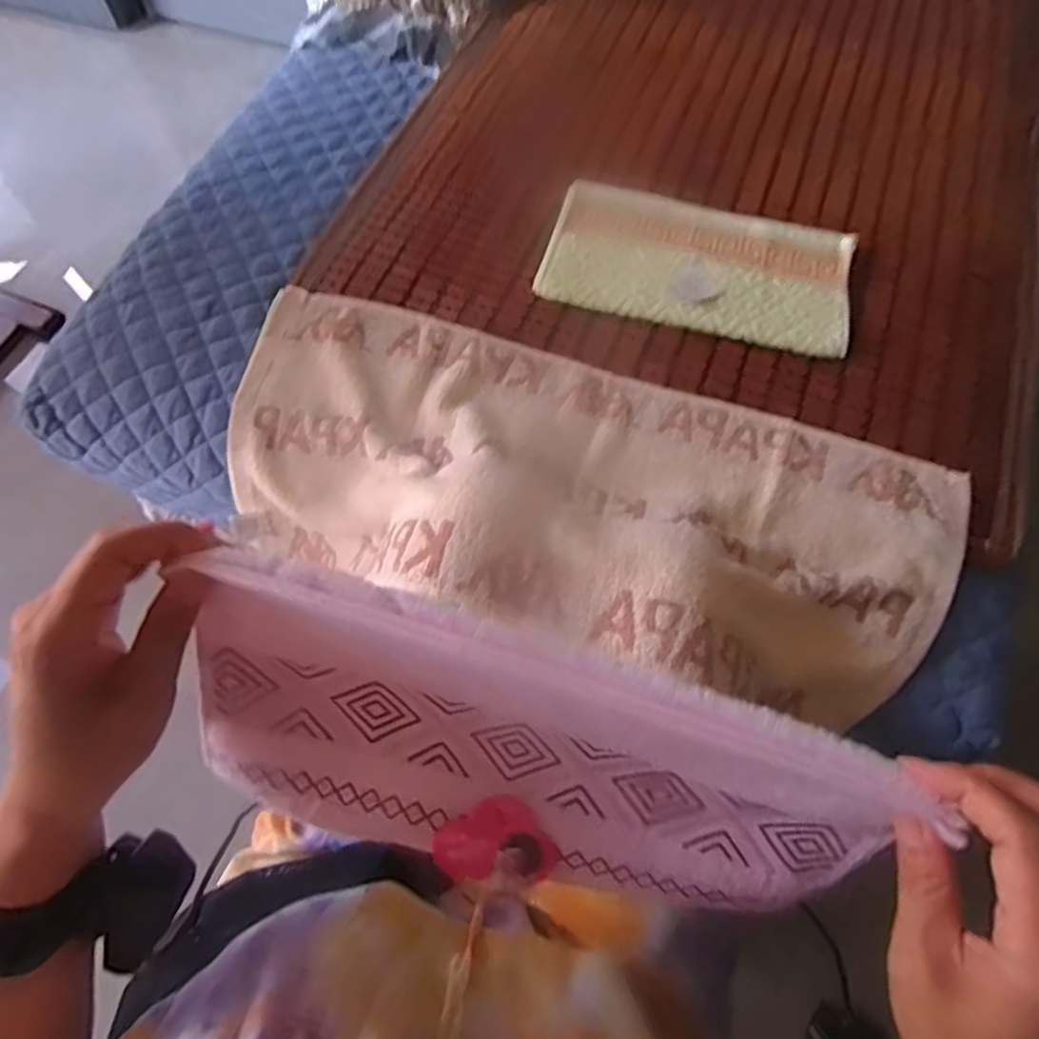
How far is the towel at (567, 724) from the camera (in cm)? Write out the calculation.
Edges: (197, 623), (966, 844)
True span ≈ 37.4 cm
Span in pixels = √((966 - 197)² + (844 - 623)²) = 800 px
Focal length ≈ 660 px
Depth = focal length × true span / span in pixels = 660 × 37.4 / 800 = 30.9 cm
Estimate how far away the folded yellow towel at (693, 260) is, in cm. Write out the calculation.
Edges: (549, 238), (849, 299)
True span ≈ 32.2 cm
Span in pixels = √((849 - 549)² + (299 - 238)²) = 306 px
Depth = focal length × true span / span in pixels = 660 × 32.2 / 306 = 69.5 cm
